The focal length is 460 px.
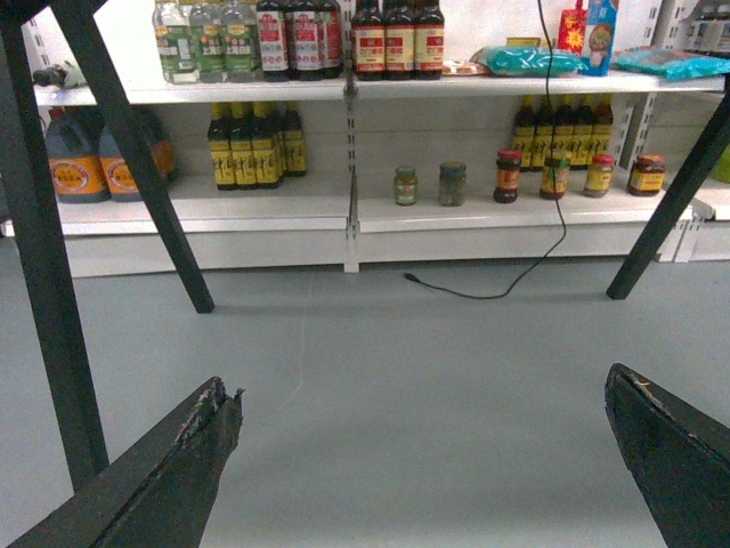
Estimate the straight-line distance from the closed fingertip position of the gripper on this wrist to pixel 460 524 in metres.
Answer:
0.663

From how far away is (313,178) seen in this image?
1458mm

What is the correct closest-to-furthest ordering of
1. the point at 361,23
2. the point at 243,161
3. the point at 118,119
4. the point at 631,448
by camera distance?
the point at 631,448
the point at 118,119
the point at 361,23
the point at 243,161

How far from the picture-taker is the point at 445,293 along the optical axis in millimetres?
1189

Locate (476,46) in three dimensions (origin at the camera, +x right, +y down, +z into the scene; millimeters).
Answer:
(309, -703, 1359)

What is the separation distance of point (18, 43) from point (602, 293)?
1223mm

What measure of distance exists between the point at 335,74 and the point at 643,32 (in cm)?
95.3

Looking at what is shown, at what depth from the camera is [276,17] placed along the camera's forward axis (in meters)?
1.071

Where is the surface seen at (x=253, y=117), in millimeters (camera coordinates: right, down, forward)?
(-336, -470, 1302)

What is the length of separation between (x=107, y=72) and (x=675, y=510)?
84.8 centimetres

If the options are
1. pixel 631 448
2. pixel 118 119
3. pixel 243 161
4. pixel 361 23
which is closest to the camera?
pixel 631 448

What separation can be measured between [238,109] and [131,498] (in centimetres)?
136.3

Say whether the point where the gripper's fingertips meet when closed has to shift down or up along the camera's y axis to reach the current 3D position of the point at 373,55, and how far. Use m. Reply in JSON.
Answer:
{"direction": "up", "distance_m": 0.560}

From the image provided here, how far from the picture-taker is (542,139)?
55.96 inches

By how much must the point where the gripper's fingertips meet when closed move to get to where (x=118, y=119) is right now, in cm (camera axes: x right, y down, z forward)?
(-42.9, -29.3, 65.7)

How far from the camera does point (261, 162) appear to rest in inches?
52.14

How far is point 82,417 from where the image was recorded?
0.538 metres

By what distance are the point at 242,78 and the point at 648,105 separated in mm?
1242

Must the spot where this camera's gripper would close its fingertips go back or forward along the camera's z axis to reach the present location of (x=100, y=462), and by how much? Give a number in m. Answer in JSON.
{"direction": "forward", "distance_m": 0.470}

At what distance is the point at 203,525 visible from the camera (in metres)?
0.087

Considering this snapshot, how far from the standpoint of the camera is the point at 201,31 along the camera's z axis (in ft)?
3.525

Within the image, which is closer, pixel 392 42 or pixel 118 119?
pixel 118 119

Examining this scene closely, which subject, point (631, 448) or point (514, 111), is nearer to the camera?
point (631, 448)

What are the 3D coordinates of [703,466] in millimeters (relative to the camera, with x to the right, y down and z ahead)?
(54, 30, 74)

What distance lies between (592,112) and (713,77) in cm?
35.1

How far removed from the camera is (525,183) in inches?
55.39

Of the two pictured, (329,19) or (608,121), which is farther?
(608,121)
